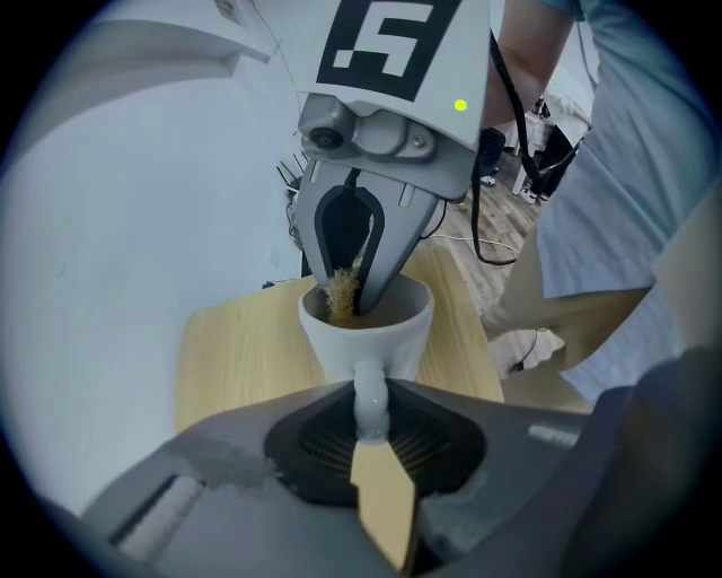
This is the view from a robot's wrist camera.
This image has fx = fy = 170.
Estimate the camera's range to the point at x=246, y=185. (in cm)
66.3 centimetres
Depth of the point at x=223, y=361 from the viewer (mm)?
240 millimetres
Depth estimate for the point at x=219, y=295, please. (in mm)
476 millimetres
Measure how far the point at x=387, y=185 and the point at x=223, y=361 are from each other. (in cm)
35.8 centimetres
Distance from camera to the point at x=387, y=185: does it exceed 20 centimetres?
no
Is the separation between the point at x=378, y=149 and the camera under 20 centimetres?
yes
